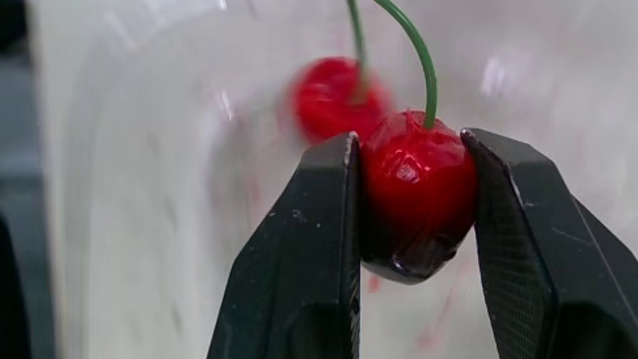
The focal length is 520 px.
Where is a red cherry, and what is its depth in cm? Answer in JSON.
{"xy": [419, 170], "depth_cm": 8.3}
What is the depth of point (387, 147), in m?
0.09
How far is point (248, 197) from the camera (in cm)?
20.2
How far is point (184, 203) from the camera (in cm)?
20.3
